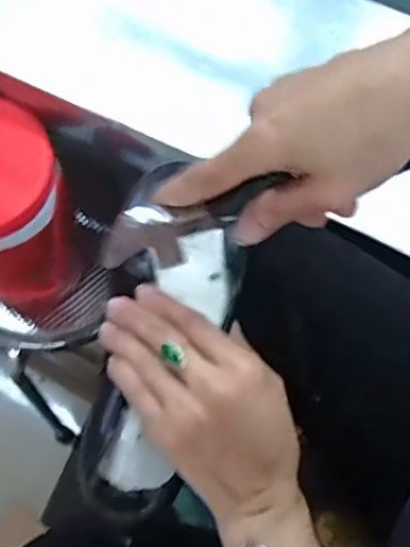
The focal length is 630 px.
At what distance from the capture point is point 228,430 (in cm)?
32.0

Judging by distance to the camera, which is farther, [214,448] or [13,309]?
[13,309]

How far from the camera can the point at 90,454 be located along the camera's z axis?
0.353 meters

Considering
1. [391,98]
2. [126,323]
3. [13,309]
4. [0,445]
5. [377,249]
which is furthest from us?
[0,445]

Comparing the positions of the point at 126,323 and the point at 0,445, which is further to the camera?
the point at 0,445

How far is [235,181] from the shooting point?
1.064 ft

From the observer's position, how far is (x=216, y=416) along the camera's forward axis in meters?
0.317

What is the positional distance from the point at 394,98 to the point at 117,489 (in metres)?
0.241

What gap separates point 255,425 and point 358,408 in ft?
0.768

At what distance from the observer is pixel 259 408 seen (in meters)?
0.331

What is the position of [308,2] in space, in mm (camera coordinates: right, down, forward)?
(99, -262, 635)

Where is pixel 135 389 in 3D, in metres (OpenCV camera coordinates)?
(-0.038, 0.064, 0.342)

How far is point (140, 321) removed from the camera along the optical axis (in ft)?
1.203

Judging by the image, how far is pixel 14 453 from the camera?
1225mm

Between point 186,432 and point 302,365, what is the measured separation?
0.776ft

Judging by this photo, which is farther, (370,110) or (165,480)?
(165,480)

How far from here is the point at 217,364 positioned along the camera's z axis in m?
0.333

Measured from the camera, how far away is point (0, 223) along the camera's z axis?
0.567 meters

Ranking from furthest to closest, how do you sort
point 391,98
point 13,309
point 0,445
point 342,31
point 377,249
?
point 0,445
point 13,309
point 342,31
point 377,249
point 391,98

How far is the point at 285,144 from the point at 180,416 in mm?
143

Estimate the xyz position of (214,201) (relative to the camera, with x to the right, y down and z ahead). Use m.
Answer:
(0.004, -0.038, 0.338)

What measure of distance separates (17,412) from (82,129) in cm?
80.7

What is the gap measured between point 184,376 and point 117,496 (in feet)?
0.256
